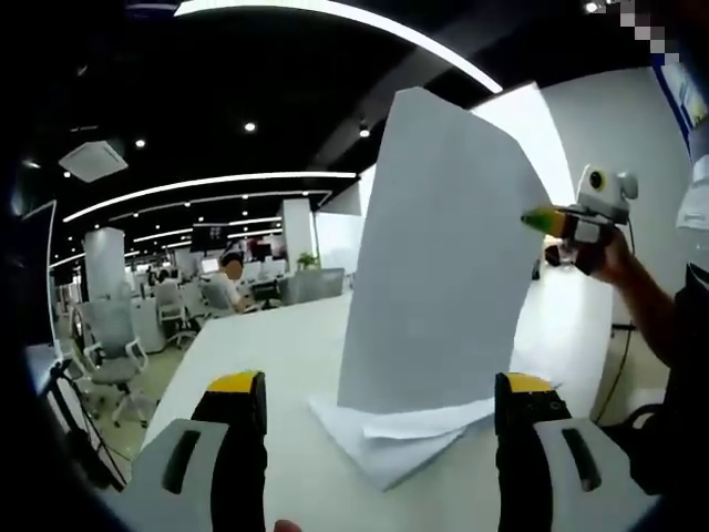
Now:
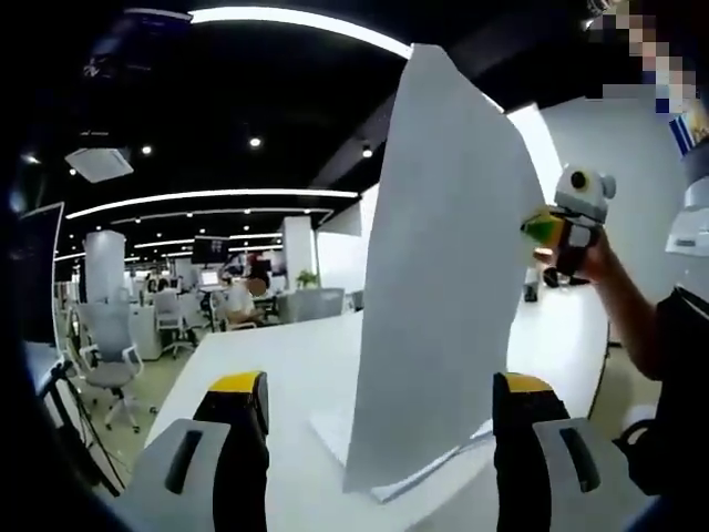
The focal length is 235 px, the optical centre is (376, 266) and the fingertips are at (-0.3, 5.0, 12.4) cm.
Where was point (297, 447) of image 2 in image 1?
[296, 426]
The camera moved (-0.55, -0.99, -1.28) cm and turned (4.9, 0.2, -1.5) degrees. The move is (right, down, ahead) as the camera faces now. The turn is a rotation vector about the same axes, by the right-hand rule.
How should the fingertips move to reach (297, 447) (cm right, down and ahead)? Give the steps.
Match in image 1: (296, 426)
Lens distortion: too large to triangulate
Estimated depth ≈ 24.4 cm
Right of the camera ≈ -11.2 cm
Down from the camera ≈ 25.5 cm
From the fingertips = (right, down, depth) − fingertips = (-11.2, 25.5, 24.4) − (-0.3, 5.0, 12.4) = (-10.9, 20.5, 12.0) cm
Would closing now pinch that exact spot? no
